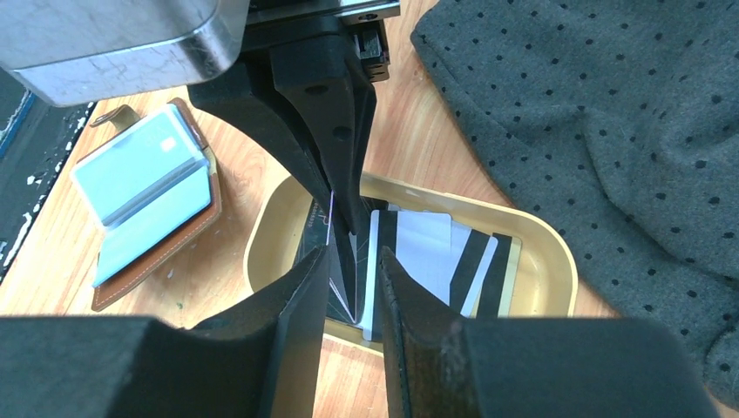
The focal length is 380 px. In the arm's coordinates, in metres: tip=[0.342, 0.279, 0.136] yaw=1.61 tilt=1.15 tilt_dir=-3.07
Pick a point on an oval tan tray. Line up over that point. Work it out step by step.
Oval tan tray: at (545, 289)
Where the gripper would land: (371, 279)
Gap right in the picture ≈ 0.112 m
Gap up in the picture ≈ -0.007 m
Picture right, in the arm's axes = (cos(yaw), sin(yaw)) = (cos(1.61), sin(1.61)) = (-0.039, 0.999)
Picture up, in the arm's axes = (-sin(yaw), cos(yaw)) = (-0.999, -0.039)
Move = gap right × picture right + gap up × picture up = 0.112 × (-0.039, 0.999) + (-0.007) × (-0.999, -0.039) = (0.003, 0.112) m
Target = tip + move = (0.342, 0.279) + (0.003, 0.112) = (0.345, 0.391) m
Distance to move = √(0.003² + 0.112²) = 0.112 m
Lined up before the move (within 0.02 m)? 0.112 ≥ 0.02, so no
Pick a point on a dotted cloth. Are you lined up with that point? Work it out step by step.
Dotted cloth: at (588, 86)
Where the gripper would land: (371, 279)
Gap right in the picture ≈ 0.151 m
Gap up in the picture ≈ 0.127 m
Picture right, in the arm's axes = (cos(yaw), sin(yaw)) = (cos(1.61), sin(1.61)) = (-0.039, 0.999)
Picture up, in the arm's axes = (-sin(yaw), cos(yaw)) = (-0.999, -0.039)
Move = gap right × picture right + gap up × picture up = 0.151 × (-0.039, 0.999) + 0.127 × (-0.999, -0.039) = (-0.133, 0.146) m
Target = tip + move = (0.342, 0.279) + (-0.133, 0.146) = (0.209, 0.425) m
Distance to move = √((-0.133)² + 0.146²) = 0.197 m
Lined up (within 0.02 m)? 0.197 ≥ 0.02, so no
